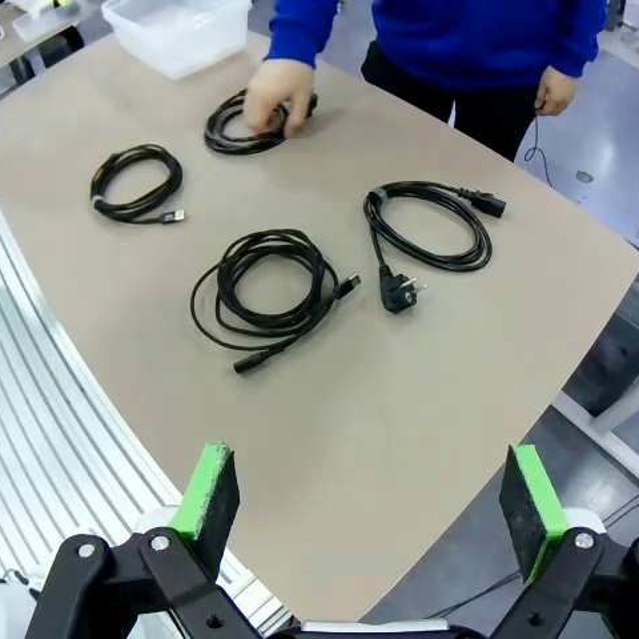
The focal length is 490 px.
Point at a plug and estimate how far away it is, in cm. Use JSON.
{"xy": [400, 289], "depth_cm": 50.7}
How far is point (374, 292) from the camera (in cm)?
53.5
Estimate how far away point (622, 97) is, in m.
2.238
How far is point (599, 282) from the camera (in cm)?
54.6
